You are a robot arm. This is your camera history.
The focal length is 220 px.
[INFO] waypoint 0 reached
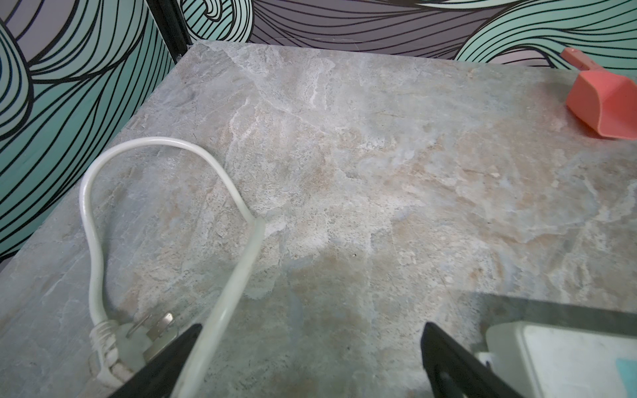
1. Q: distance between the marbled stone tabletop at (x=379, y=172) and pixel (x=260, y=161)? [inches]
4.6 inches
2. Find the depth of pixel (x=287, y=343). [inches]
5.5 inches
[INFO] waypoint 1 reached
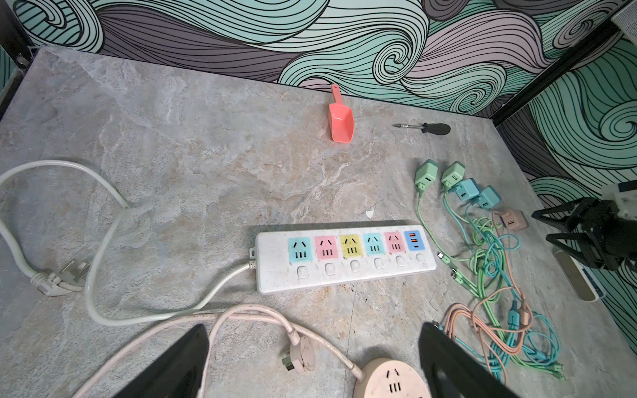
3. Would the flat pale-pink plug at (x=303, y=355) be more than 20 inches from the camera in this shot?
no
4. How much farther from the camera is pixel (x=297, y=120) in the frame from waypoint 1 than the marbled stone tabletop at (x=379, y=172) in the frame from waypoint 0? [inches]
10.4 inches
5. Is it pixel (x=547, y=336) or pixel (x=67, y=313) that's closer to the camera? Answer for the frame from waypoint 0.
pixel (x=547, y=336)
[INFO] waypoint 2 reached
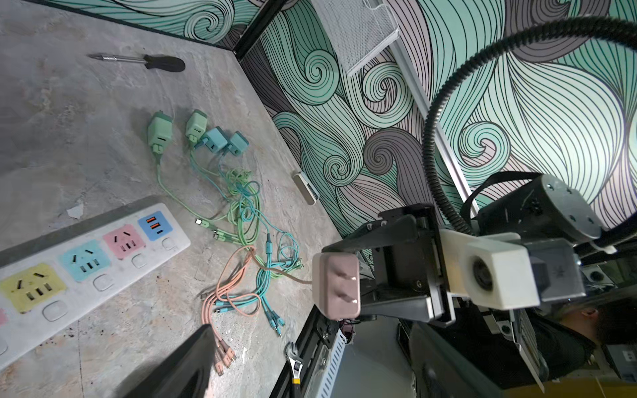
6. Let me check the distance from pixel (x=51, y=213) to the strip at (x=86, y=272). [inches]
3.5 inches
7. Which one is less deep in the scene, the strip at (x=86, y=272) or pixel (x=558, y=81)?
the strip at (x=86, y=272)
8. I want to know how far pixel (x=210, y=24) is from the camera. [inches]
24.6 inches
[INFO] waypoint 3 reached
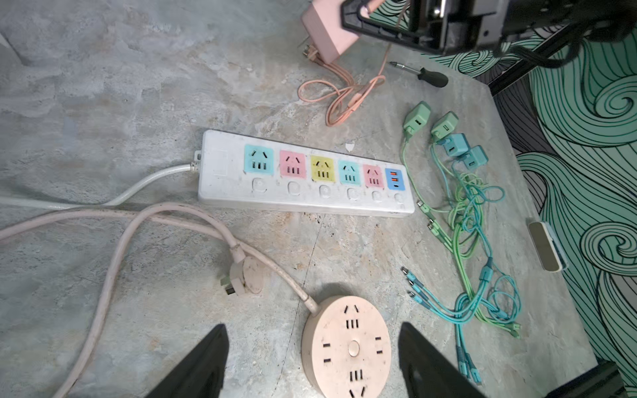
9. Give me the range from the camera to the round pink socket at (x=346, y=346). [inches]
9.4 inches
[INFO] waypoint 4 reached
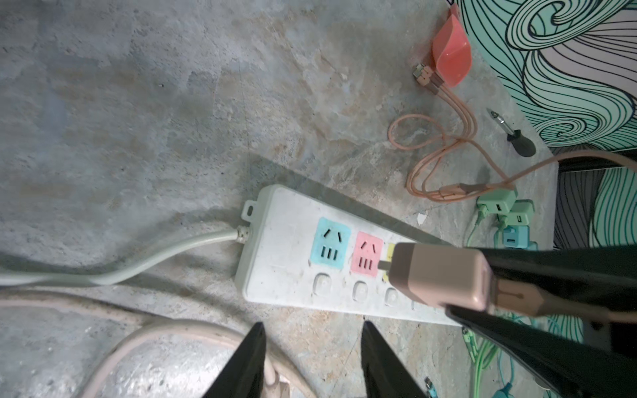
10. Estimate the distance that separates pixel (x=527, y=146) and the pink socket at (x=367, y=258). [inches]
18.8 inches
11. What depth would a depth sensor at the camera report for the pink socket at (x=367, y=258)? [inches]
8.0 inches
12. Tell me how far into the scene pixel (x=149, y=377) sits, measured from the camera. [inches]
5.6 inches
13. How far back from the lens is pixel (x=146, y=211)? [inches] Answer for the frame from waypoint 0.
7.4 inches
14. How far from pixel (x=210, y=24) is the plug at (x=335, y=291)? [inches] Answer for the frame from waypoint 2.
30.3 inches
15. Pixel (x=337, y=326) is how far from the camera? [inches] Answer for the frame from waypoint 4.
8.7 inches
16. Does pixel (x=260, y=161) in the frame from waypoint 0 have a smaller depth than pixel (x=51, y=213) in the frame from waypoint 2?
yes
